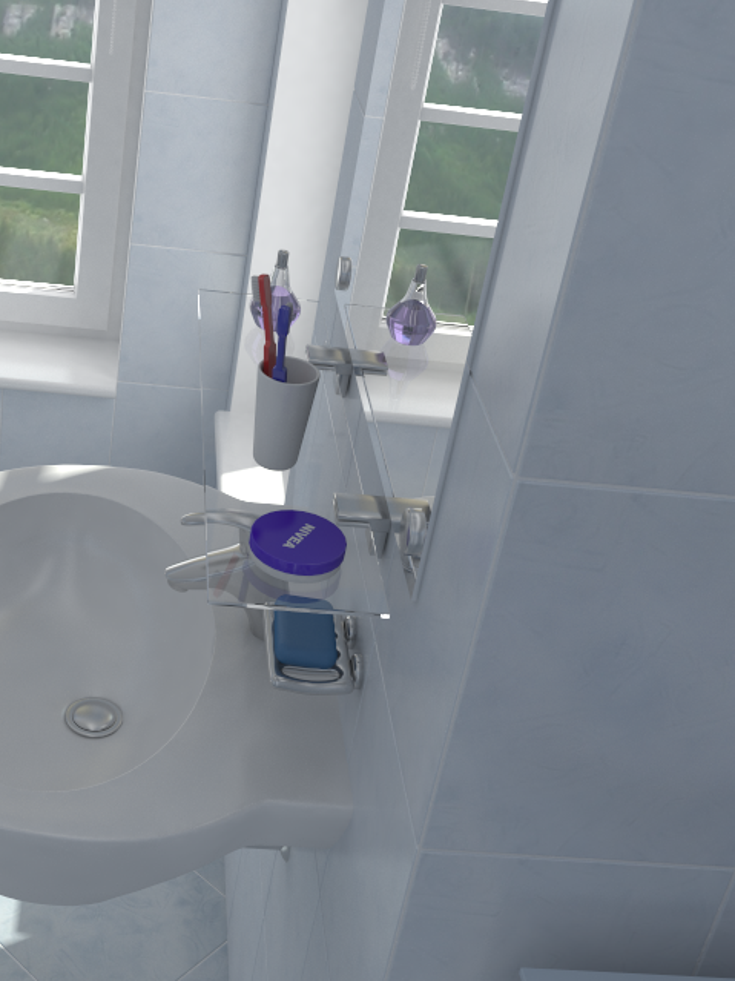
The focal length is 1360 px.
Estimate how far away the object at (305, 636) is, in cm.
132.4
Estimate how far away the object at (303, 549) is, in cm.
116.4
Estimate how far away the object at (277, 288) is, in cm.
155.2
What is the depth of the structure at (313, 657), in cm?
133.2
